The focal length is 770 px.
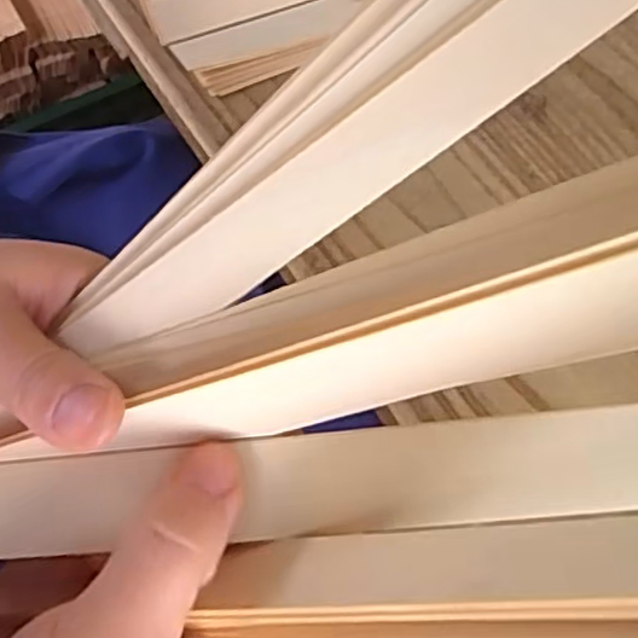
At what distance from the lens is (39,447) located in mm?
204

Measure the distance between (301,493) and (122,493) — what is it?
4.6cm

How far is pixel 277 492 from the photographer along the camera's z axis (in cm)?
20.4

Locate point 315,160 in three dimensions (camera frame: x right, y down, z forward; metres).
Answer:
(-0.002, -0.043, 0.204)

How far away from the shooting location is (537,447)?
20.5 cm

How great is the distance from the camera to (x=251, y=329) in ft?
0.677

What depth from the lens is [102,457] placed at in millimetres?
205

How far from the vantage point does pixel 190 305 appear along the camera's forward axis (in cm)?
20.9

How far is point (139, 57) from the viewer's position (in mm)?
350

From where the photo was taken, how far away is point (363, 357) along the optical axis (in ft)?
0.624

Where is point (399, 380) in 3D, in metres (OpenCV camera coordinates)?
(0.018, 0.013, 0.197)

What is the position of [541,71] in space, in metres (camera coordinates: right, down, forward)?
(0.054, -0.063, 0.197)

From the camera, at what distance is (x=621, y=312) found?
0.187 m

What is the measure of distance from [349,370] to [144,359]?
0.183 ft

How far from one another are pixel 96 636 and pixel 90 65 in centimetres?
75.4
